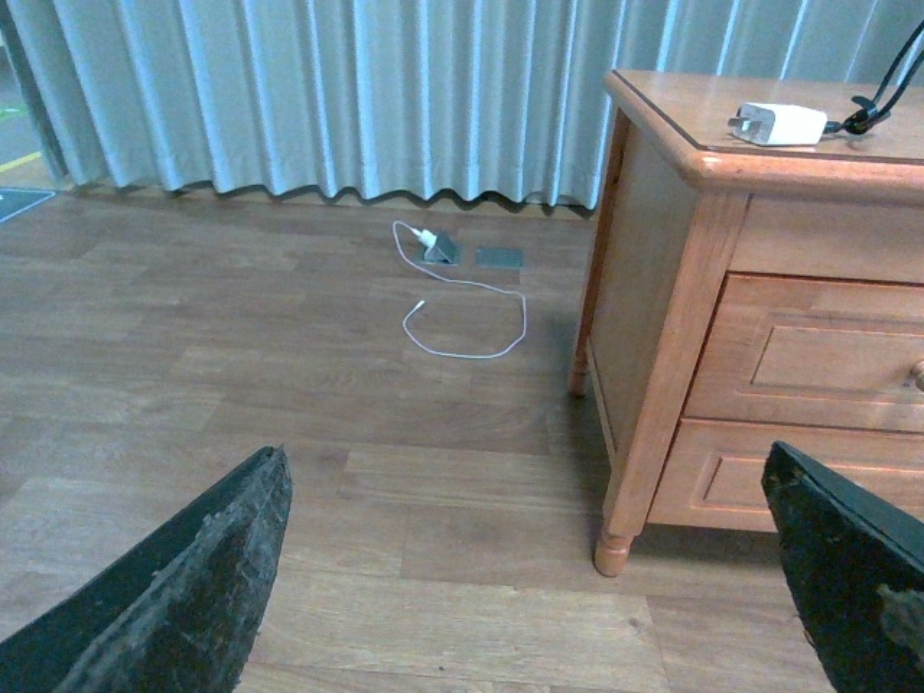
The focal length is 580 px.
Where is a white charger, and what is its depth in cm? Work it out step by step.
Pixel: (761, 123)
Opposite edges: (776, 144), (778, 104)
Size in the image = √((778 - 776)² + (144 - 104)²) = 40 px
Actual size ≈ 2.6 cm
Depth = focal length · actual size / size in the image = 580 · 2.6 / 40 = 37.7 cm
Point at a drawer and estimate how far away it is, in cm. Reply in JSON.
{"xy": [806, 352], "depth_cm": 48.1}
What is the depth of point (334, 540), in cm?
72.7
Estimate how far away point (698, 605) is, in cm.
66.3
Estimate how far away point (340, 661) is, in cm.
59.8
